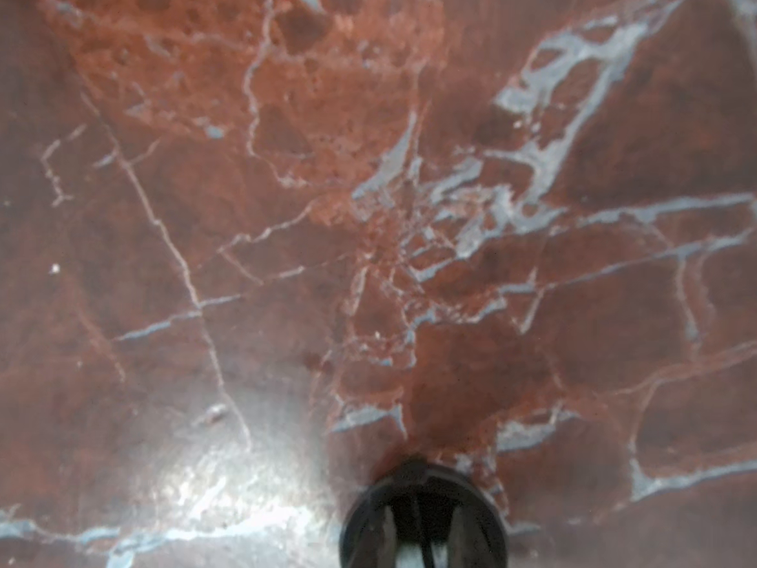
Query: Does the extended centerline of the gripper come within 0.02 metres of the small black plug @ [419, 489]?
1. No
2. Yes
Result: 2
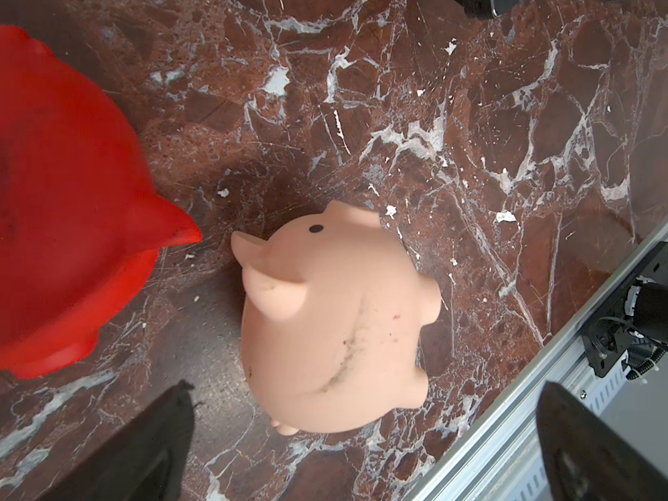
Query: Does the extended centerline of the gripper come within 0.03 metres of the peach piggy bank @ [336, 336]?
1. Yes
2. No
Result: 2
